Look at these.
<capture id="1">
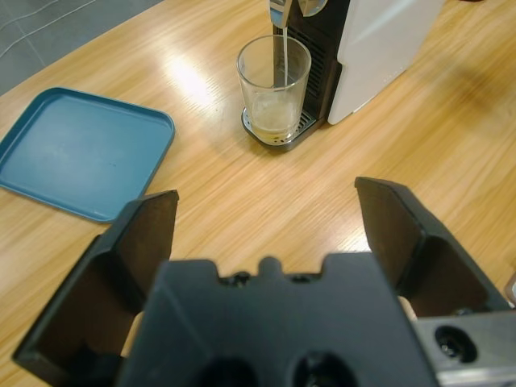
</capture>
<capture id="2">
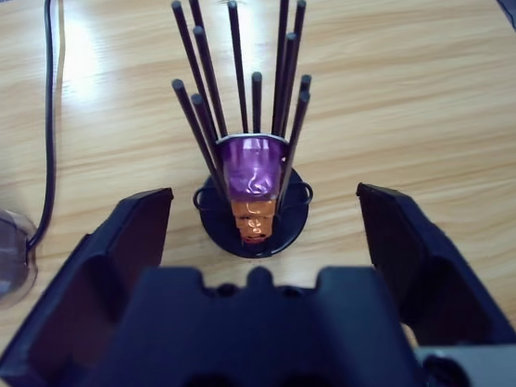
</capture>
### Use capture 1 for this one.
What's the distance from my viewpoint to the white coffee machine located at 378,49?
9.9 inches

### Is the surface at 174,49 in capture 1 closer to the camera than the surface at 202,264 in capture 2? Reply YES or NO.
NO

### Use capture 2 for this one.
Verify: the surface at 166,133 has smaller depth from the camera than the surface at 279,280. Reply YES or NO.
NO

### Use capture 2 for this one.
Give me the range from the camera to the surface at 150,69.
13.2 inches

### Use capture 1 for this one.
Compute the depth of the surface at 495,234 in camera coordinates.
10.7 inches

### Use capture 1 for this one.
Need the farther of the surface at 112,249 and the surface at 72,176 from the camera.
the surface at 72,176

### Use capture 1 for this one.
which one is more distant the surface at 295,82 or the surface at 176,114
the surface at 176,114

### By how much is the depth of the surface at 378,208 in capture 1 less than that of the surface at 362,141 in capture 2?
8.2 inches

